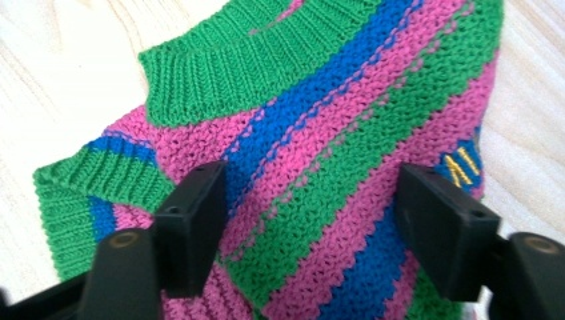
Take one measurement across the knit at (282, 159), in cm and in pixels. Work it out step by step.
Physical size ≈ 12.9 cm
Opposite edges: (64, 159), (480, 159)
Size in the image = 480 - 64 = 416 px
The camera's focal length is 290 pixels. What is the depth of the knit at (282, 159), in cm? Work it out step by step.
Distance = focal length * physical size / size in the image = 290 * 12.9 / 416 = 9.0 cm
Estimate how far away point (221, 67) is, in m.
0.093
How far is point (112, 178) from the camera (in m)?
0.095
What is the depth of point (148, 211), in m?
0.095
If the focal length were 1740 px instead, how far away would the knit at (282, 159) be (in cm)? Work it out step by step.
Distance = focal length * physical size / size in the image = 1740 * 12.9 / 416 = 54.0 cm
